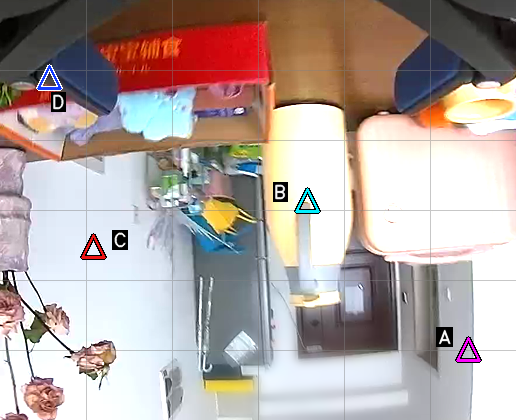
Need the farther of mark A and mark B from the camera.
Mark A.

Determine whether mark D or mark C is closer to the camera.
Should be mark D.

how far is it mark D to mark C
168.3cm

